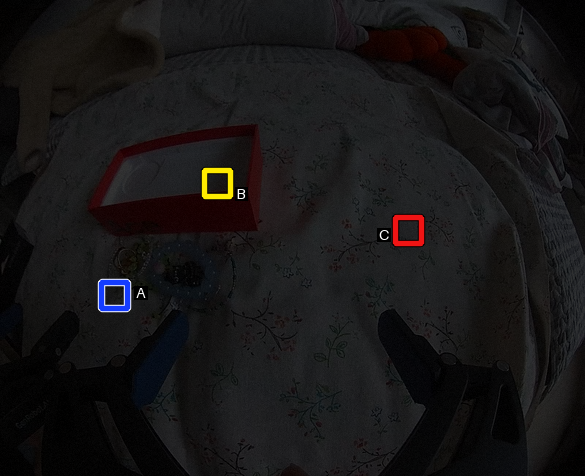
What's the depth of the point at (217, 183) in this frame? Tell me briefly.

Estimated at 19.0 centimeters.

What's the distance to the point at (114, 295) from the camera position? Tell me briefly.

Around 17.8 centimeters.

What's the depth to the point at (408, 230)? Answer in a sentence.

Its depth is about 21.7 centimeters.

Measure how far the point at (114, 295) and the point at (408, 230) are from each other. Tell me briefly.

Best guess: 31.8 centimeters.

